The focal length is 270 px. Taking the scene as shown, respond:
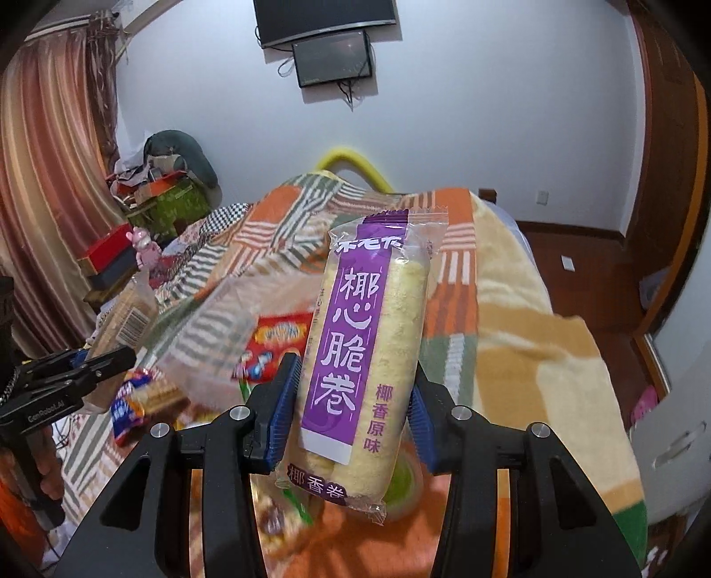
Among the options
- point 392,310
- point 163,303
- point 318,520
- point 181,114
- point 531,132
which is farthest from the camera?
point 181,114

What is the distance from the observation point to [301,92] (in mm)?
1213

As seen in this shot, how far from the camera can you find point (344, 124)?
132.2cm

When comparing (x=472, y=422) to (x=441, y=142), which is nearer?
(x=472, y=422)

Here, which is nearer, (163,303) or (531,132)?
(163,303)

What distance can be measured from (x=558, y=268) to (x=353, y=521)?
1588 mm

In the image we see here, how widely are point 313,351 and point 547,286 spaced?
141.6cm

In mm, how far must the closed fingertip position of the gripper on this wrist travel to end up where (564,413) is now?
222

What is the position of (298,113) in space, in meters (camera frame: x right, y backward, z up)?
(-0.280, -1.300, 1.036)

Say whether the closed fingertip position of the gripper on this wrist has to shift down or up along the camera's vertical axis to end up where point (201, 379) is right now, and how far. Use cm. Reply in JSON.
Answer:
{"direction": "down", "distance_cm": 4.1}

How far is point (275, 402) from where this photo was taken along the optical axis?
84mm

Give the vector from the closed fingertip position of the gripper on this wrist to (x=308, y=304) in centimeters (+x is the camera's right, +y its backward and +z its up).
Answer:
(-5.9, -27.5, 2.3)

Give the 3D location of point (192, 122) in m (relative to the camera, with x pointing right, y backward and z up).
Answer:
(-1.033, -1.344, 1.157)

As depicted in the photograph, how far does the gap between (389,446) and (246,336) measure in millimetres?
318

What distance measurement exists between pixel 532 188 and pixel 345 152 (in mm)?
1175

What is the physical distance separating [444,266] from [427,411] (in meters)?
0.452

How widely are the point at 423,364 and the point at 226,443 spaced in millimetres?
242

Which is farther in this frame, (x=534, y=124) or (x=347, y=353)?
(x=534, y=124)

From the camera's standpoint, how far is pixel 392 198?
81.4cm

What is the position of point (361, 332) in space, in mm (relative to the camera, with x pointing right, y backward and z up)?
(5, -101, -13)

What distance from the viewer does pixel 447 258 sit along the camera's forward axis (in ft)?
1.677

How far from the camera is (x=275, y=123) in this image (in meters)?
1.353

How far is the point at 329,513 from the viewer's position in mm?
164

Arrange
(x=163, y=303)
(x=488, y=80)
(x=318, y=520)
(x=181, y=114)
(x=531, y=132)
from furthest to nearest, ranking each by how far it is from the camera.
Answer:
1. (x=181, y=114)
2. (x=531, y=132)
3. (x=488, y=80)
4. (x=163, y=303)
5. (x=318, y=520)

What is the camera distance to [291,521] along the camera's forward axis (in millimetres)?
142

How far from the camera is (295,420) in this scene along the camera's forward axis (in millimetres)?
100

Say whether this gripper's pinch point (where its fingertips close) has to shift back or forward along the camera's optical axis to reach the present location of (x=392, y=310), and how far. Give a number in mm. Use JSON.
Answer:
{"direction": "back", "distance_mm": 30}
